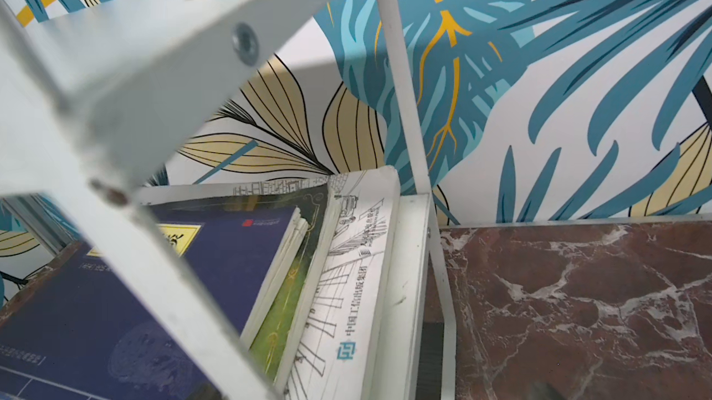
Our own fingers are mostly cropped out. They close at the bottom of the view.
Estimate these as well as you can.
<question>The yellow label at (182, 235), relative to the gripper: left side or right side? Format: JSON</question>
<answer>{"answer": "left"}</answer>
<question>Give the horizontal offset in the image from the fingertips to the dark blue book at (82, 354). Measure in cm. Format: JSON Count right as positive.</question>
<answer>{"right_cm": -16.2}</answer>
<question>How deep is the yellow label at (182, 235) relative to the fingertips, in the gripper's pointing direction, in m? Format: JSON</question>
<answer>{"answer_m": 0.157}</answer>
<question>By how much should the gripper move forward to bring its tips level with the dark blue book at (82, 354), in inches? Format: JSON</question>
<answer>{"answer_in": 3.3}</answer>
